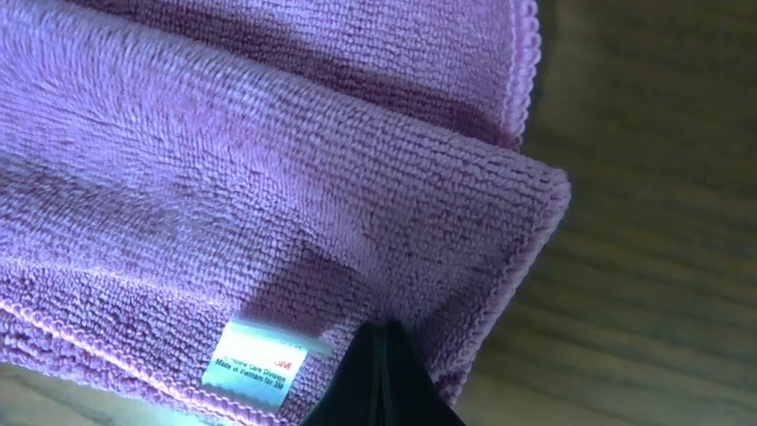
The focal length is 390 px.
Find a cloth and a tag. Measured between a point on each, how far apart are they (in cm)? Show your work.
Cloth: pixel (221, 193), depth ≈ 9.9 cm
Tag: pixel (258, 355), depth ≈ 10.1 cm
Offset across the image ≈ 4.4 cm
Depth offset = 10.1 − 9.9 = 0.2 cm
Distance = √(offset across the image² + depth offset²) = √(4.4² + 0.2²) = 4.4 cm
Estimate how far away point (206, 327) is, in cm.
10.2
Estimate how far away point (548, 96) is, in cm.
8.9
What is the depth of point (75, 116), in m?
0.099
